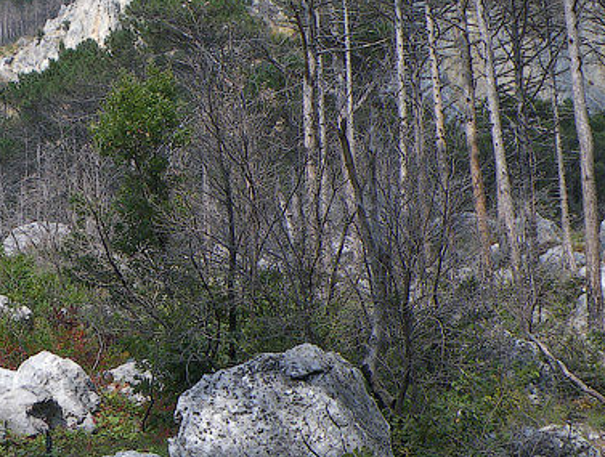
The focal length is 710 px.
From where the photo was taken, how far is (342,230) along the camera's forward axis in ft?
23.4

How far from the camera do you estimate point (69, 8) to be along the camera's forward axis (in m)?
67.6

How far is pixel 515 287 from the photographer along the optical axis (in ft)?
32.5

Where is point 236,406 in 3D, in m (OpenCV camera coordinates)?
(-0.51, 1.35, 5.36)

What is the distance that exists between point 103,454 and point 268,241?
2960 millimetres

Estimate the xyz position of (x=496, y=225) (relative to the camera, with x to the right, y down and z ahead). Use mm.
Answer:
(3801, -31, 15995)

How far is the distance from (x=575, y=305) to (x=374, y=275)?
332 inches

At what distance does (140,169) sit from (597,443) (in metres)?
5.86

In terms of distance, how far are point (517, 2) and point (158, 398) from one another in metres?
13.9

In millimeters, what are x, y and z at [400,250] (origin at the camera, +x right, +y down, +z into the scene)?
(732, 190, 6057)

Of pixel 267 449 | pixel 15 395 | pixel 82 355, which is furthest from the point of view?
pixel 82 355

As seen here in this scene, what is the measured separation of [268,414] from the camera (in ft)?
17.4

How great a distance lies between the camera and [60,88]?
26.9 metres

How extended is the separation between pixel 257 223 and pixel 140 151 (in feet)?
7.94

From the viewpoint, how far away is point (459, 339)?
253 inches

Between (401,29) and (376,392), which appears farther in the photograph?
(401,29)

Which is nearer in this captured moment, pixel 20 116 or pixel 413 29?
pixel 413 29

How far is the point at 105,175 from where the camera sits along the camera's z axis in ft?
39.4

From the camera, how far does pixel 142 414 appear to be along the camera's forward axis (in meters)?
8.36

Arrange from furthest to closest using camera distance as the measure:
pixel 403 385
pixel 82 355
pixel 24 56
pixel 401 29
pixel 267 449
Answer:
pixel 24 56 → pixel 401 29 → pixel 82 355 → pixel 403 385 → pixel 267 449

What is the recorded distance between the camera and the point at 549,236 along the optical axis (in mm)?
23767

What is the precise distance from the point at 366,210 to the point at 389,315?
912 mm
